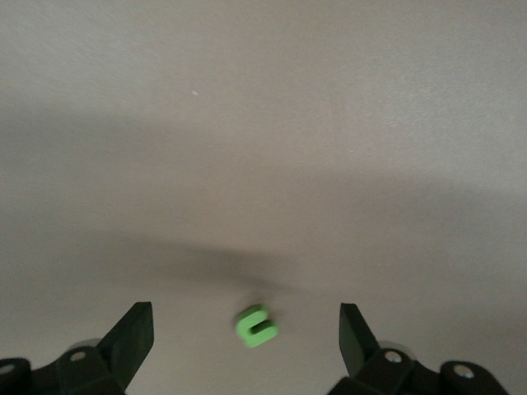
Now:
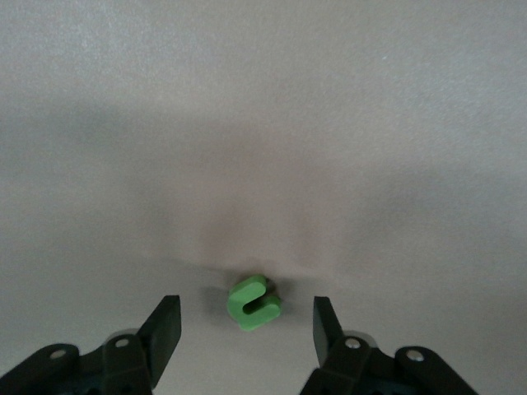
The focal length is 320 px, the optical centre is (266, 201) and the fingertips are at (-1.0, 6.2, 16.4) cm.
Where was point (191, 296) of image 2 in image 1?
[188, 320]
